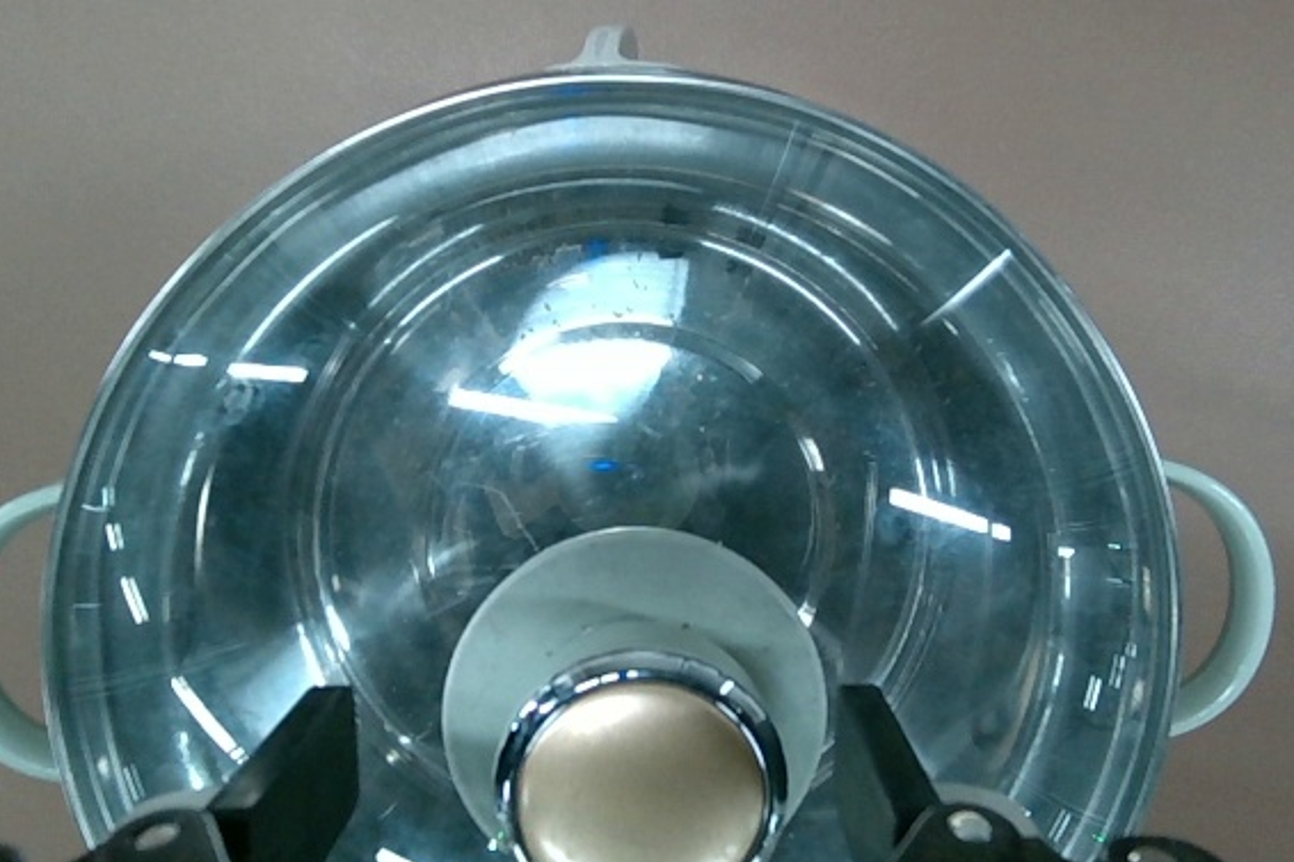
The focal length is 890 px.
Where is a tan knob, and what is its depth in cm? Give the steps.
Location: (641, 783)
Edge pixels: (517, 797), (767, 797)
Span in pixels = 767 - 517 = 250 px
Physical span ≈ 3.8 cm
Depth = focal length · physical span / span in pixels = 890 · 3.8 / 250 = 13.5 cm
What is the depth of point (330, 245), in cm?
19.3
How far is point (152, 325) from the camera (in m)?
0.181
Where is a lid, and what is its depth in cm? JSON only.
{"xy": [561, 307], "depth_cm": 22.4}
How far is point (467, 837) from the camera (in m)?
0.237
